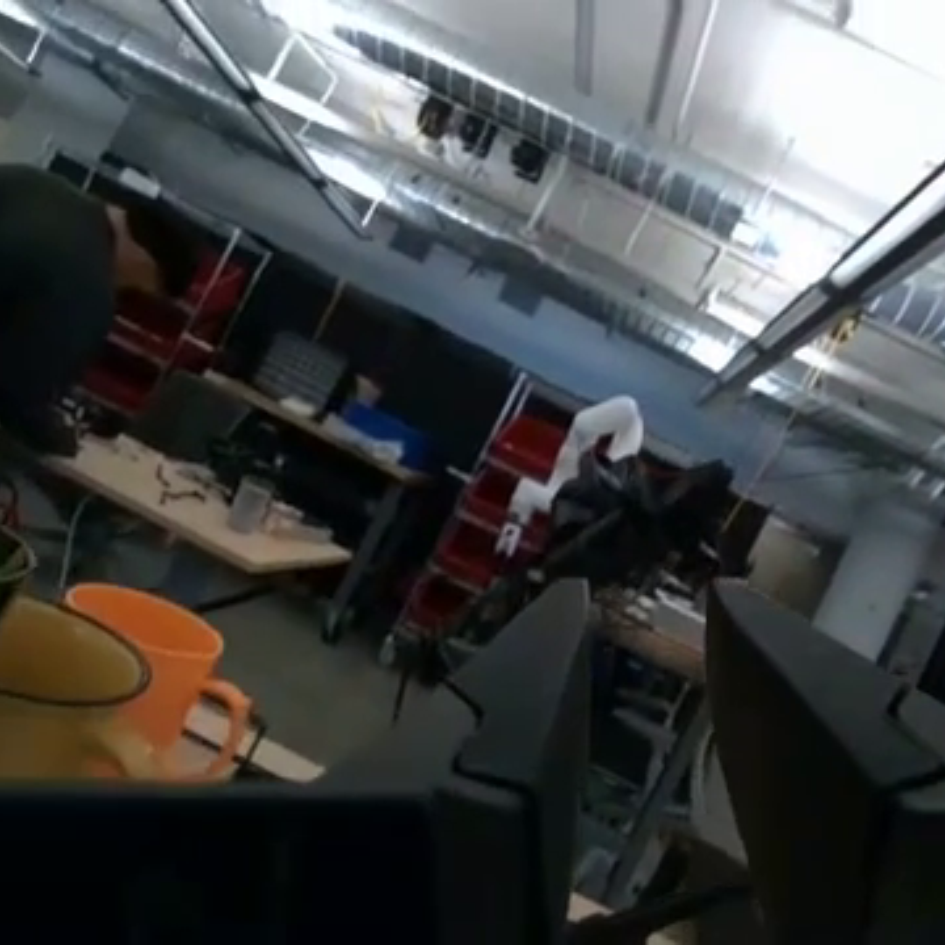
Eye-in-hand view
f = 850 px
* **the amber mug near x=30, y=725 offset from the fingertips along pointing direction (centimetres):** 17.7
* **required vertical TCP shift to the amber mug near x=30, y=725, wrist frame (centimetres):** down: 14.5
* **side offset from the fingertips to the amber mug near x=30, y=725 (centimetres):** left: 22.7
